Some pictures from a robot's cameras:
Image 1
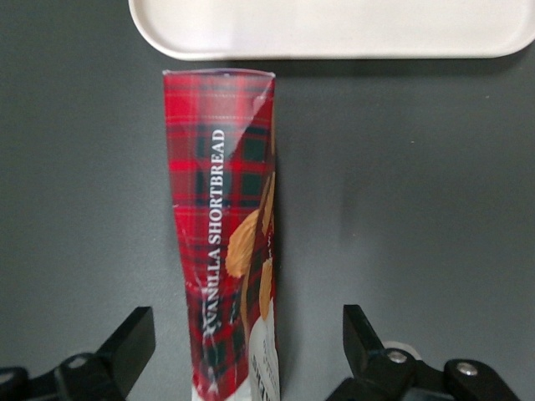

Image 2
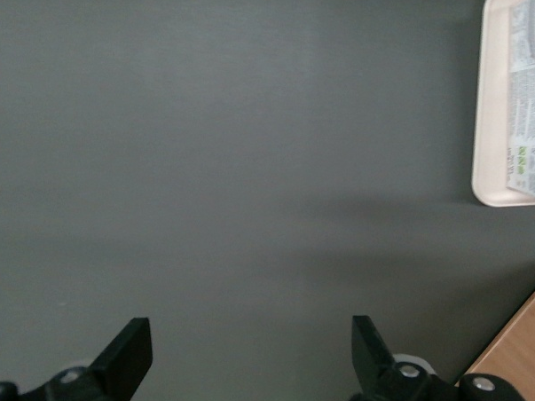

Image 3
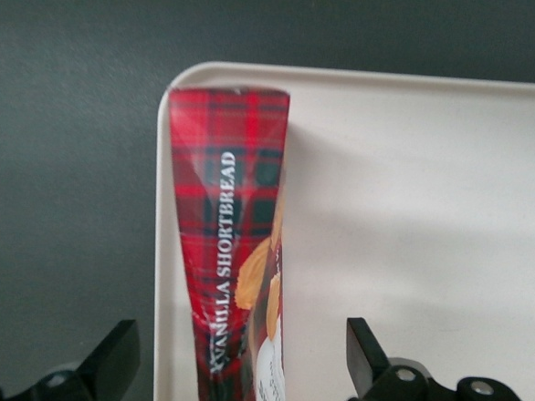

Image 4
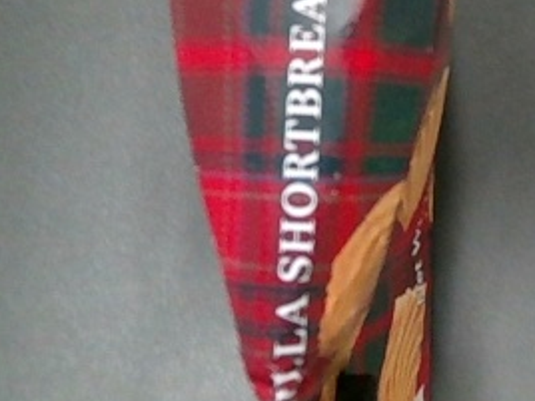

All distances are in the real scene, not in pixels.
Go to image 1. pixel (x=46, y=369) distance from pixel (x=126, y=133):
17.5 centimeters
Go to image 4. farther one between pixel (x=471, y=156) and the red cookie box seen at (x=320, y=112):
pixel (x=471, y=156)
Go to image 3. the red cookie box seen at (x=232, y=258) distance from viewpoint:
10.5 centimeters
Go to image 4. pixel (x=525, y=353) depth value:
21.3 centimeters
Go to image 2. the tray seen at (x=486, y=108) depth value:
41.3 centimeters
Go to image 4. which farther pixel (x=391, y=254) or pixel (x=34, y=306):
pixel (x=34, y=306)
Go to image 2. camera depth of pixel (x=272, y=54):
43.0 centimeters
